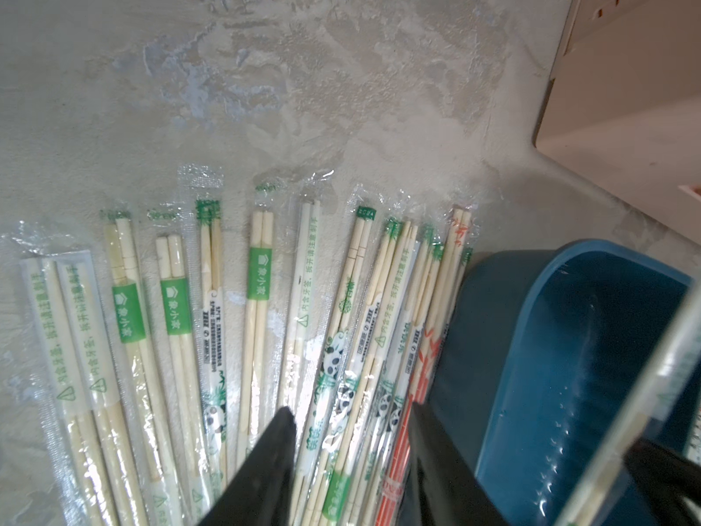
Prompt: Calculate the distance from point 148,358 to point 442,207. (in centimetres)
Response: ~18.9 centimetres

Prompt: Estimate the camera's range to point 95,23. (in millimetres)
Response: ~137 millimetres

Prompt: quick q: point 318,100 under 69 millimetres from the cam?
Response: no

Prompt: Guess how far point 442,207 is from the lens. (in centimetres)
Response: ~19.5 centimetres

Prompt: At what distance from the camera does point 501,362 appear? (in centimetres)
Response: ~14.3 centimetres

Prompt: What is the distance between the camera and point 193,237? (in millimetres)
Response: ~157 millimetres

